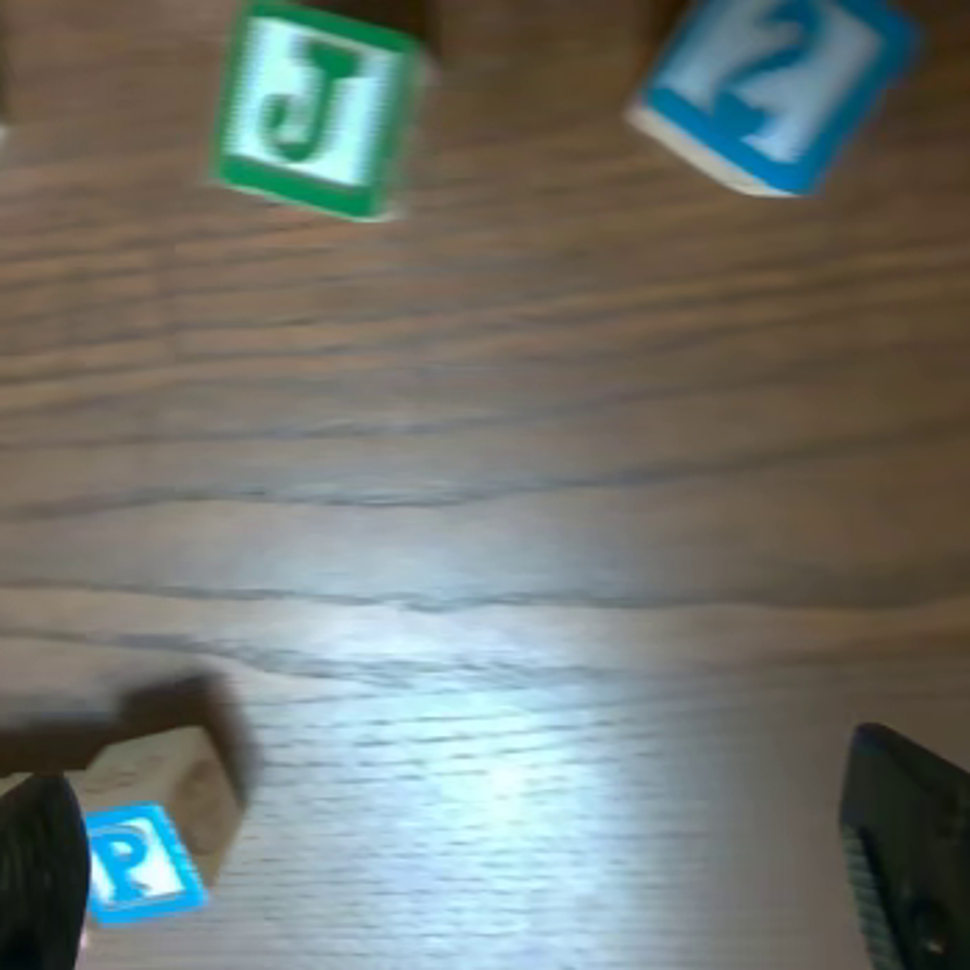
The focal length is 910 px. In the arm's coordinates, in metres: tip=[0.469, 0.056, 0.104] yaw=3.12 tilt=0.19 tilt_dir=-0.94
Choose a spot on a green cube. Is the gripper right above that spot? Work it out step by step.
Green cube: pixel (326, 70)
Where the gripper would land: (493, 519)
Gap right in the image ≈ -0.027 m
Gap up in the image ≈ 0.085 m
Image right, in the arm's axes = (cos(yaw), sin(yaw)) = (cos(3.12), sin(3.12)) = (-1.000, 0.022)
Image up, in the arm's axes = (-sin(yaw), cos(yaw)) = (-0.022, -1.000)
Move = gap right × image right + gap up × image up = -0.027 × (-1.000, 0.022) + 0.085 × (-0.022, -1.000) = (0.025, -0.086) m
Goal = tip + move = (0.469, 0.056) + (0.025, -0.086) = (0.494, -0.030) m
Distance to move = √(0.025² + (-0.086)²) = 0.090 m
Lined up (within 0.02 m)? 0.090 ≥ 0.02, so no
